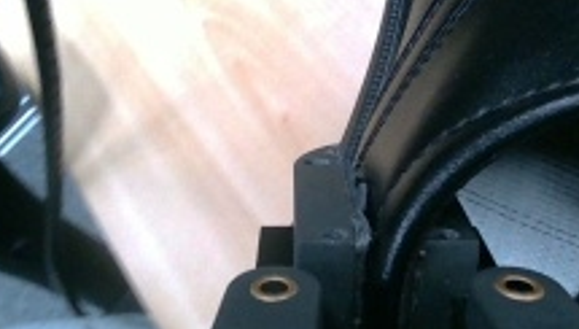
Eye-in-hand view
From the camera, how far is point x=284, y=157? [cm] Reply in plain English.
That's 31.7cm.
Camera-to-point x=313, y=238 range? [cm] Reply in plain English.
Maybe 8.0cm.
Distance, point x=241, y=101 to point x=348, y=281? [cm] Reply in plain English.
Roughly 26.5cm in a straight line.
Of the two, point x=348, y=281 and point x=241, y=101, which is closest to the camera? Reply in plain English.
The closer one is point x=348, y=281.
